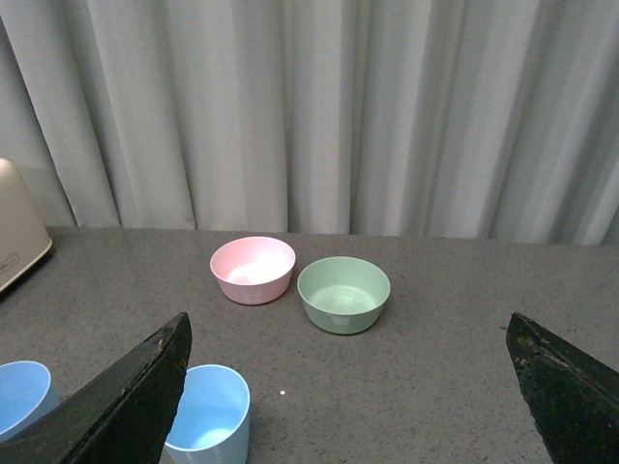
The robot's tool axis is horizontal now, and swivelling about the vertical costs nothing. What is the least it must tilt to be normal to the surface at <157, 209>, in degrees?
6

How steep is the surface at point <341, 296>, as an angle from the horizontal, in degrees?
12

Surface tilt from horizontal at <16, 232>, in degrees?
89

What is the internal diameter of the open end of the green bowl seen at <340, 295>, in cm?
11

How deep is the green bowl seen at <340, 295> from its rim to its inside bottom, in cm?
4

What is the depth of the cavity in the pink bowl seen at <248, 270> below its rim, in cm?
4

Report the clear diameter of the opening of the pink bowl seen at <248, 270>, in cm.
12

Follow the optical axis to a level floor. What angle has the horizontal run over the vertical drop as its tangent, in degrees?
61

